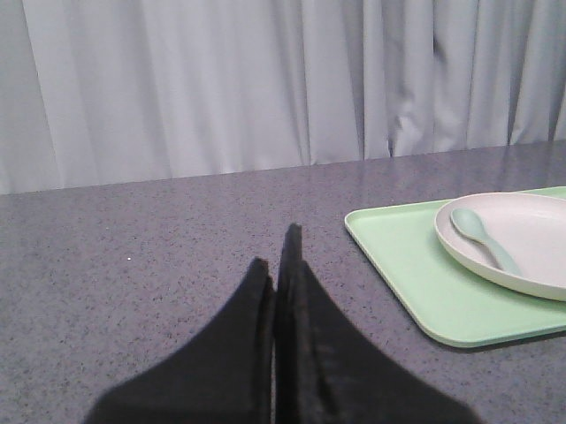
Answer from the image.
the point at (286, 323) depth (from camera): 9cm
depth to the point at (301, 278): 10cm
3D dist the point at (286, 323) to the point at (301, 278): 1cm
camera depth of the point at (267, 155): 81cm
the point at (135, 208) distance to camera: 67cm
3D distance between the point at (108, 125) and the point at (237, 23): 28cm
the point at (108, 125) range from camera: 74cm
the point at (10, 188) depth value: 75cm
